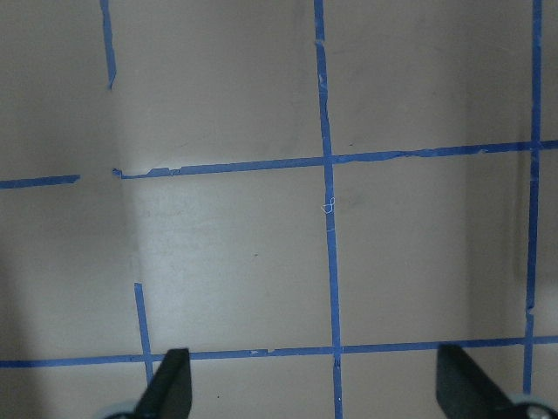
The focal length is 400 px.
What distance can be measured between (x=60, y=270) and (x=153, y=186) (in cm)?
16.6

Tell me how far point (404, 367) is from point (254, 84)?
0.397 m

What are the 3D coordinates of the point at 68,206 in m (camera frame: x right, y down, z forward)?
(-0.267, 0.000, 0.499)

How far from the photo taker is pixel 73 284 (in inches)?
20.27

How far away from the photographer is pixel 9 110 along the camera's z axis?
48.3 centimetres

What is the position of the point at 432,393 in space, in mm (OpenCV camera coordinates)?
(191, 240, 517)

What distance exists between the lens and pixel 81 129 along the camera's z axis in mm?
483

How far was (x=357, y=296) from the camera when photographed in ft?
1.644

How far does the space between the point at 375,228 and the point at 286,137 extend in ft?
0.500

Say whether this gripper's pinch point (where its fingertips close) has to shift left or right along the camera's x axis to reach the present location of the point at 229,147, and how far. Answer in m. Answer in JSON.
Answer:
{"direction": "left", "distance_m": 0.075}

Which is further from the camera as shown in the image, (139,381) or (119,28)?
(139,381)

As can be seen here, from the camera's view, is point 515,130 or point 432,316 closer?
point 515,130

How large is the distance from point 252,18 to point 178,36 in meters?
0.087

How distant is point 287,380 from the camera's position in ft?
1.716

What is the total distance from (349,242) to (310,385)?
0.645 feet

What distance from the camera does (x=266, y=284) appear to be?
50.4 cm

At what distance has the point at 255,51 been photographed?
1.509 feet

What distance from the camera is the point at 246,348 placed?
1.703 feet

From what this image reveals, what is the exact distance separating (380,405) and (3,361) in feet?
1.660

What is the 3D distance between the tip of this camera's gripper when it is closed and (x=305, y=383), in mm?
401

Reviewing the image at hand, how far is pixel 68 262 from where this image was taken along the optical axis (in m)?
0.511

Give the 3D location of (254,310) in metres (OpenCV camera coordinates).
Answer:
(-0.038, 0.131, 0.510)

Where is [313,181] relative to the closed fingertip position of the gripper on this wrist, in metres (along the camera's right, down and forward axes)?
(0.024, -0.091, 0.321)

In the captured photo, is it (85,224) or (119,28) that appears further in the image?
(85,224)

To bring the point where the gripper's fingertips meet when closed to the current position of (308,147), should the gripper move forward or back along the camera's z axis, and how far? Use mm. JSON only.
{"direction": "forward", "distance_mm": 315}
